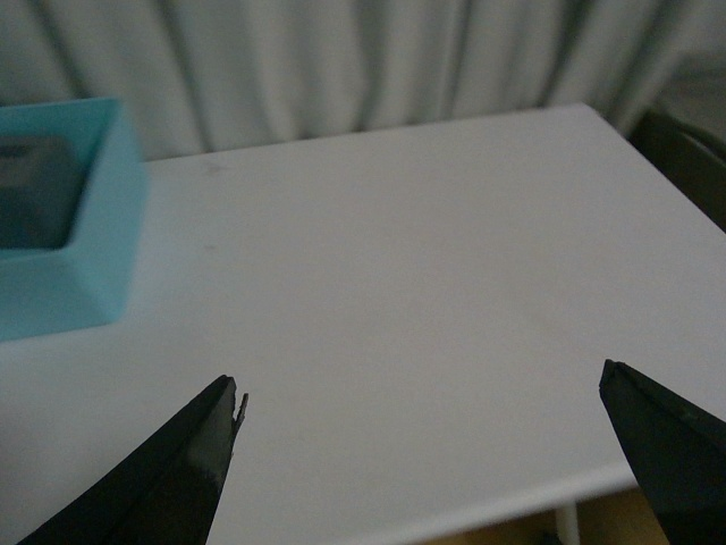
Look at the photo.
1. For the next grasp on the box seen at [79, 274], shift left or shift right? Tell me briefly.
Left, I think.
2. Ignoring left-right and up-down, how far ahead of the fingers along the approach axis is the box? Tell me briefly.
23.7 centimeters more.
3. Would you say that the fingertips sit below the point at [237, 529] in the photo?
No.
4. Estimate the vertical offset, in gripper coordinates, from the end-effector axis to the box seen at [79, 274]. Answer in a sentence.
The gripper should go 10.8 centimeters down.
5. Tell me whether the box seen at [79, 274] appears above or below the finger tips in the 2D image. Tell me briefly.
In the 2D image, the box seen at [79, 274] is above the finger tips.
